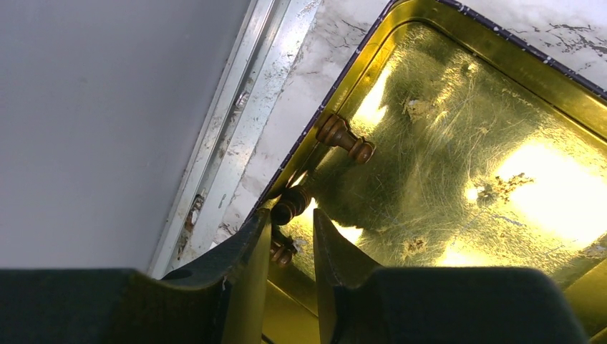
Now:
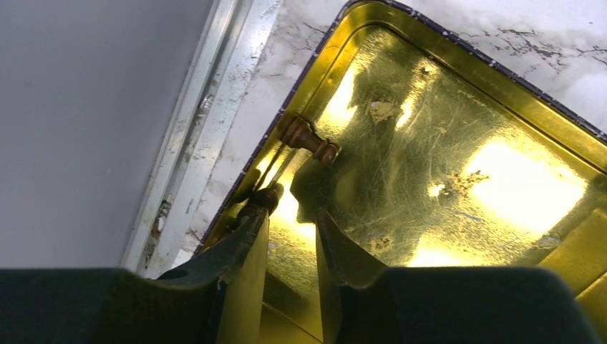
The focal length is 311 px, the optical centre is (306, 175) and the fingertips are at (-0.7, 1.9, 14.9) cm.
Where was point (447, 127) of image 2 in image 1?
[489, 128]
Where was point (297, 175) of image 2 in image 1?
[331, 173]
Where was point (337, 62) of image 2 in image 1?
[375, 60]
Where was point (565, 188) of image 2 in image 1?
out of view
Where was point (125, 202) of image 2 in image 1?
[160, 195]
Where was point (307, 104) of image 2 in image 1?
[343, 102]
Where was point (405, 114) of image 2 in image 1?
[444, 113]
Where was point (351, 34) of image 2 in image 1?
[391, 31]
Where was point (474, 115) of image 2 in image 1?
[519, 115]
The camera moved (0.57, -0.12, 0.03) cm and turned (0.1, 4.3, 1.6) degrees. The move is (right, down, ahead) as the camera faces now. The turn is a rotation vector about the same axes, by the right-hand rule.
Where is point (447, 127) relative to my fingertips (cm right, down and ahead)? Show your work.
Match in image 1: (489, 128)
Lens distortion: small
Without the rotation = (489, 128) rotated by (-0.1, -4.3, -1.6) degrees = (458, 126)
Shift in x = 458 - 447 = 11 px
Pixels from centre = 458 - 306 = 152 px
Depth = (focal length * move right - pixels from centre * move ahead) / shift = (311 * 0.57 - 152 * 0.03) / 11 = (177.27 - 4.56) / 11 = 172.71 / 11 = 15.7 cm
Right of the camera = (x - centre x) * depth / focal length = (447 - 306) * 15.7 / 311 = 7.1 cm
Down from the camera = (y - centre y) * depth / focal length = (127 - 175) * 15.7 / 311 = -2.4 cm
From the fingertips = (right, down, depth) - fingertips = (7.1, -2.4, 15.7) - (-0.7, 1.9, 14.9) = (7.8, -4.3, 0.8) cm
Is that point where the fingertips would close? no
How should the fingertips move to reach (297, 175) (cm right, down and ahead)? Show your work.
Match in image 1: (331, 173)
Lens distortion: small, but the point shifts too little to triangulate reliably
Estimated depth ≈ 17.5 cm
Right of the camera = (x - centre x) * depth / focal length = (297 - 306) * 17.5 / 311 = -0.5 cm
Down from the camera = (y - centre y) * depth / focal length = (175 - 175) * 17.5 / 311 = 0.0 cm
From the fingertips = (right, down, depth) - fingertips = (-0.5, 0.0, 17.5) - (-0.7, 1.9, 14.9) = (0.2, -1.9, 2.6) cm
Is that point where the fingertips would close? no
